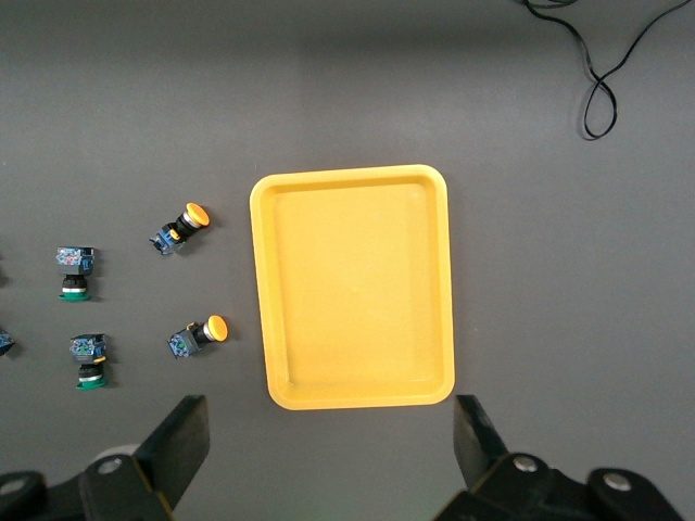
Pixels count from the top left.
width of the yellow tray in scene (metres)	0.263
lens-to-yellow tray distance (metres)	0.597
